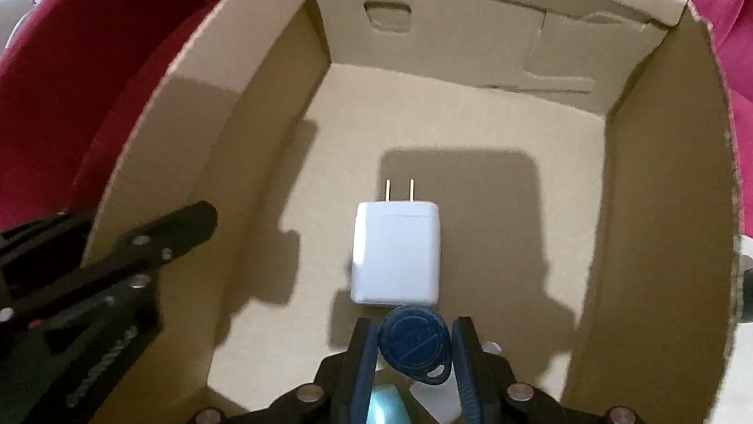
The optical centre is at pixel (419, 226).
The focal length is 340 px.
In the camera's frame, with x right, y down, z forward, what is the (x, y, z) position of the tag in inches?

(0.0, 1.4, 4.7)

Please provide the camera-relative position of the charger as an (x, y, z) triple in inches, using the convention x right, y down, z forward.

(-0.3, 0.4, 6.4)

